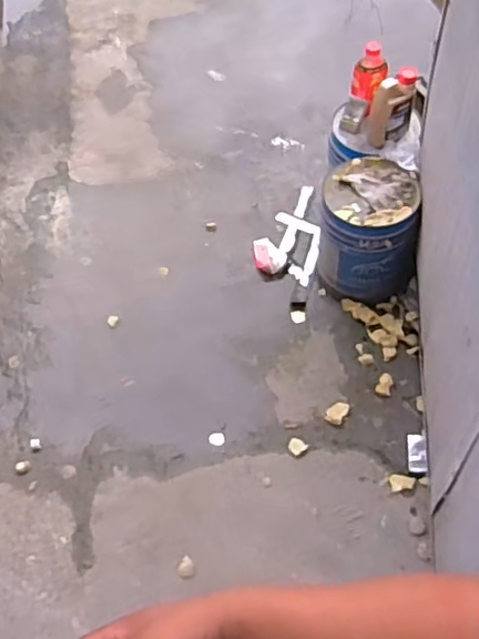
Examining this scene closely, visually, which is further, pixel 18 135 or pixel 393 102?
pixel 18 135

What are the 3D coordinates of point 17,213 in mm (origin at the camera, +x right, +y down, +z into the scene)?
(-783, -375, 2223)

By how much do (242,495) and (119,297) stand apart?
754mm

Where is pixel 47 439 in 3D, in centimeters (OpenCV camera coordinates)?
(-52.1, 32.3, 174.8)

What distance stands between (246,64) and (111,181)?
2.509ft

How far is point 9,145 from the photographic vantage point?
241.6 centimetres

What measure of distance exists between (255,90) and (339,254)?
1.032 m

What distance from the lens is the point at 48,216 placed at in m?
2.210

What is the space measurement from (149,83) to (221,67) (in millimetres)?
302

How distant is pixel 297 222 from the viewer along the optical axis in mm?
2118

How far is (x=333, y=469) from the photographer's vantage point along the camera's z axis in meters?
1.617

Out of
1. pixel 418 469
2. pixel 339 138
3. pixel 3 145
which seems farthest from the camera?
pixel 3 145

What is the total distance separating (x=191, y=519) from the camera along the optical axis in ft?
5.082

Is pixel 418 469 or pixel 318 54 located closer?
pixel 418 469

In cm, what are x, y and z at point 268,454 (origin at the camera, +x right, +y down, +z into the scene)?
(7.6, 34.7, 167.5)

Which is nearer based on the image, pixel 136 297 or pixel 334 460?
pixel 334 460

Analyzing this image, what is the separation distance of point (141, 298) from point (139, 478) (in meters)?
0.576

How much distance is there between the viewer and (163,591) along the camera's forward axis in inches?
56.42

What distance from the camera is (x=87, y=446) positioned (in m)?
1.740

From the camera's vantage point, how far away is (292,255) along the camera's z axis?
2.051 m

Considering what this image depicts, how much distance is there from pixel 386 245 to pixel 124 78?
1494mm

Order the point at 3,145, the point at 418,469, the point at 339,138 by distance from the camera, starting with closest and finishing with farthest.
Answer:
the point at 418,469 < the point at 339,138 < the point at 3,145

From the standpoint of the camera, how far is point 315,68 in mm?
2510
